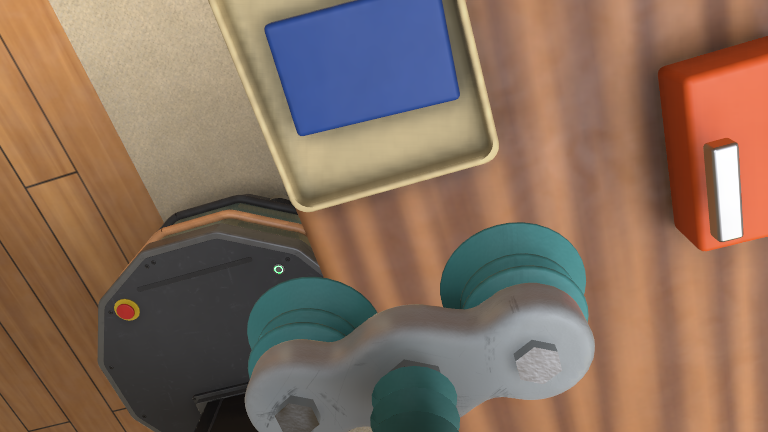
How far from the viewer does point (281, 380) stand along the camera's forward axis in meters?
0.109

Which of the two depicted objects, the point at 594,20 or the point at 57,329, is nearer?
the point at 594,20

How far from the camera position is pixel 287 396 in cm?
11.1

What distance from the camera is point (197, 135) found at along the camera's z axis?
45.79 inches

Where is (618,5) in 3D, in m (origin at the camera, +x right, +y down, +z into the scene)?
(0.121, -0.108, 0.288)

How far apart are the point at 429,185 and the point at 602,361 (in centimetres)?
17.6

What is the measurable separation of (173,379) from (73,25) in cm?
71.6

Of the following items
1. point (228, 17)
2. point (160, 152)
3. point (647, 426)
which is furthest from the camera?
point (160, 152)

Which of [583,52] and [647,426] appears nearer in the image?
[583,52]

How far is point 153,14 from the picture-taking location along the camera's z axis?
106.6cm

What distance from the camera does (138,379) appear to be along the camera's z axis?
111.9 cm

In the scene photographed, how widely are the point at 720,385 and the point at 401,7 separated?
13.12 inches

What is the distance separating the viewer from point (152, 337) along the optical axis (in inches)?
42.34

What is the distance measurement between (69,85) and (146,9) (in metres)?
0.237

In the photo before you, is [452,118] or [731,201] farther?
[452,118]

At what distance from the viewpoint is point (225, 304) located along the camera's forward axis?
104.0 centimetres

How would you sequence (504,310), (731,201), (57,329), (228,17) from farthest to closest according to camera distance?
(57,329), (228,17), (731,201), (504,310)

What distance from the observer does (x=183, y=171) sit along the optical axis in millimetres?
1197

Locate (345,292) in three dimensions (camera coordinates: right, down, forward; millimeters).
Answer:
(-9, 18, 128)

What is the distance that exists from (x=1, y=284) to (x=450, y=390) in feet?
5.076

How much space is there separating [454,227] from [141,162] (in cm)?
102.2

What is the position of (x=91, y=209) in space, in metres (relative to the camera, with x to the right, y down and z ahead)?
(-0.651, -0.014, 1.249)

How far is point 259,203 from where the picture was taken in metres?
1.122
